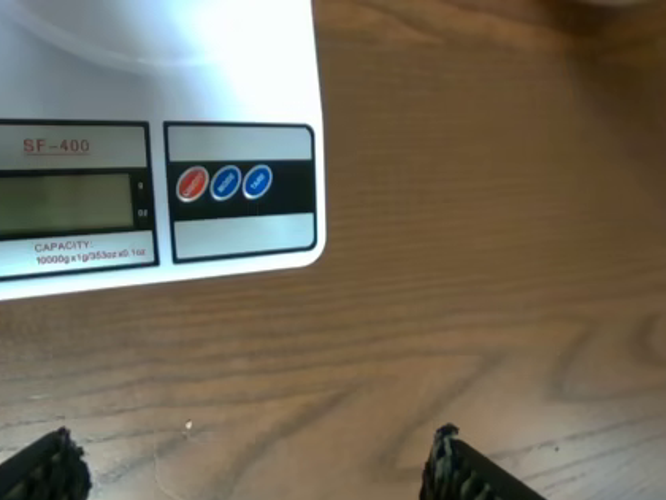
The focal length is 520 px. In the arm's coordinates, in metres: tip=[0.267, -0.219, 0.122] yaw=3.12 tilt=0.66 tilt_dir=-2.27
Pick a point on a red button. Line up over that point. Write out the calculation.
Red button: at (194, 181)
Where the gripper would land: (117, 378)
Error right in the image ≈ 0.024 m
Error up in the image ≈ 0.081 m
Image right, in the arm's axes = (cos(yaw), sin(yaw)) = (cos(3.12), sin(3.12)) = (-1.000, 0.022)
Image up, in the arm's axes = (-sin(yaw), cos(yaw)) = (-0.022, -1.000)
Move = error right · image right + error up · image up = 0.024 · (-1.000, 0.022) + 0.081 · (-0.022, -1.000) = (-0.026, -0.080) m
New position = tip + move = (0.267, -0.219) + (-0.026, -0.080) = (0.241, -0.299) m
Distance to move = √((-0.026)² + (-0.080)²) = 0.084 m
Lined up before the move (within 0.02 m)? 0.084 ≥ 0.02, so no
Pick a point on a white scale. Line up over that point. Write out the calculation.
White scale: at (122, 111)
Where the gripper would land: (117, 378)
Error right in the image ≈ -0.005 m
Error up in the image ≈ 0.103 m
Image right, in the arm's axes = (cos(yaw), sin(yaw)) = (cos(3.12), sin(3.12)) = (-1.000, 0.022)
Image up, in the arm's axes = (-sin(yaw), cos(yaw)) = (-0.022, -1.000)
Move = error right · image right + error up · image up = -0.005 · (-1.000, 0.022) + 0.103 · (-0.022, -1.000) = (0.003, -0.103) m
New position = tip + move = (0.267, -0.219) + (0.003, -0.103) = (0.270, -0.322) m
Distance to move = √(0.003² + (-0.103)²) = 0.103 m
Lined up before the move (within 0.02 m)? 0.103 ≥ 0.02, so no
